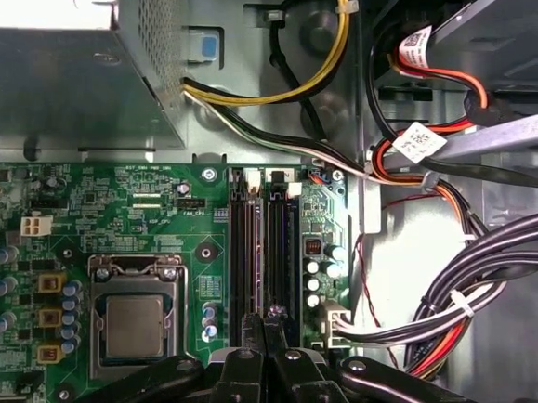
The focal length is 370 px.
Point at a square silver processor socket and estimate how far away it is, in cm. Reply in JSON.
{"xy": [134, 331], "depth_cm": 19.4}
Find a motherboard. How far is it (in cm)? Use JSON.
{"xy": [90, 272], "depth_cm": 19.6}
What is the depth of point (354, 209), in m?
0.22
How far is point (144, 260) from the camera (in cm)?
19.9
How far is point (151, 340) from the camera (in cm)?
19.4
